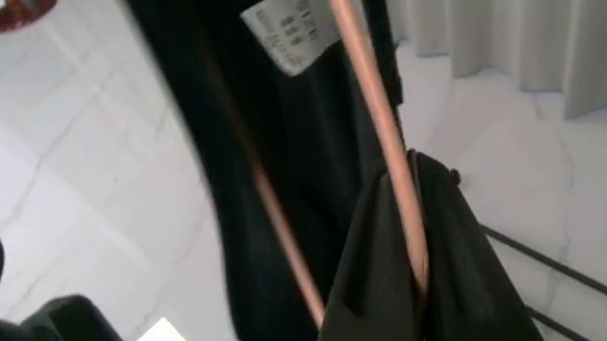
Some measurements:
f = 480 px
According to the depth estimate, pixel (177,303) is 5 ft from the camera.
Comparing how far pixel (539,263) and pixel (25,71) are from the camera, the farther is pixel (25,71).
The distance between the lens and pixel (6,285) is 5 ft.
